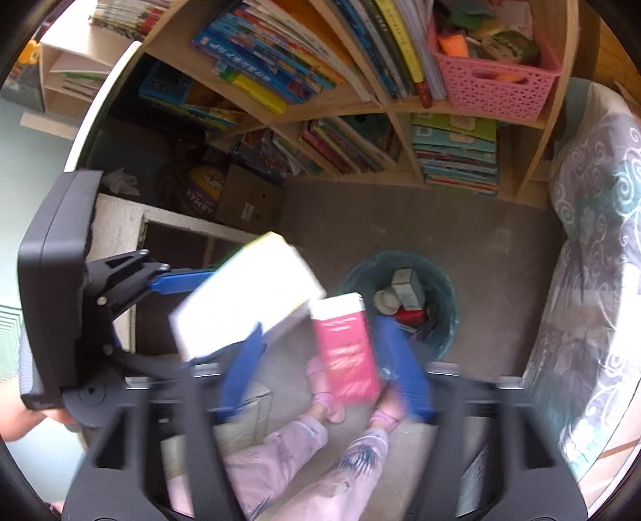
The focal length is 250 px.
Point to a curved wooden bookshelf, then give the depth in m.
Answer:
(385, 108), 0.361 m

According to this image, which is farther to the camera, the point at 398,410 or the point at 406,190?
the point at 406,190

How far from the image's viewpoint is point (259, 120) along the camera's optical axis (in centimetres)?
51.5

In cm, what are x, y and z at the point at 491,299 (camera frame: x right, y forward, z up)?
(45.5, 55.1, -10.5)

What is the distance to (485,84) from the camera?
20.7 cm

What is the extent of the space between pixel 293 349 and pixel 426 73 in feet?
2.817

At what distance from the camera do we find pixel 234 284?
153mm

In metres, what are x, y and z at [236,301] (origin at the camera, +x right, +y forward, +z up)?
(-0.056, 0.147, -0.026)

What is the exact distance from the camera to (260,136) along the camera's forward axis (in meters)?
0.663

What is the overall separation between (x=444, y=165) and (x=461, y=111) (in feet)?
0.795

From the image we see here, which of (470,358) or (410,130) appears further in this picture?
(470,358)

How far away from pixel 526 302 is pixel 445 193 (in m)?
0.398

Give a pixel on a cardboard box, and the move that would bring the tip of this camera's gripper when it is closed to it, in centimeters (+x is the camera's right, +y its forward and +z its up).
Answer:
[248,204], offset (-25.3, 65.4, 22.5)

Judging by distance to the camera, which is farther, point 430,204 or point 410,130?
point 430,204

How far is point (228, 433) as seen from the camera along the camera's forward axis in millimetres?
655

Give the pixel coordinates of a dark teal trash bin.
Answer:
(444, 289)

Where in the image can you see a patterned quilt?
(592, 248)

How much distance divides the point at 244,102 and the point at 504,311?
823 millimetres

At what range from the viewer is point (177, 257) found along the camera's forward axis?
2.890 feet

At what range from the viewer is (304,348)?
0.811 metres

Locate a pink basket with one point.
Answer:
(492,80)

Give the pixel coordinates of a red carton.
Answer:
(346, 348)

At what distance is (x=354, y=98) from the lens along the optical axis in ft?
1.293
